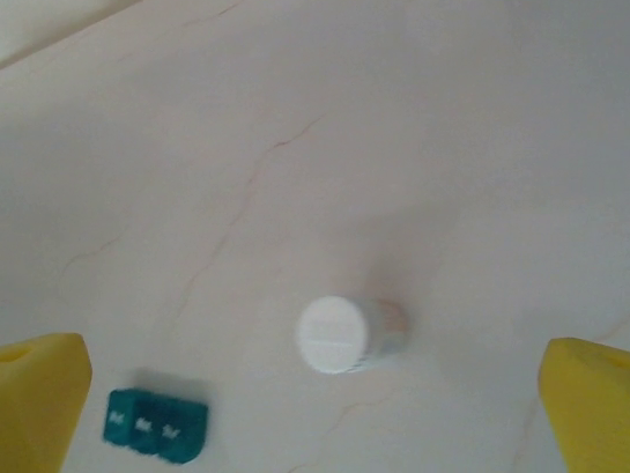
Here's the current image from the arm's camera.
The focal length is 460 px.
For the fingertips to be even with the small white bottle, the arm must advance 0.11 metres.
Aligning the TCP with the small white bottle requires a shift to the right.
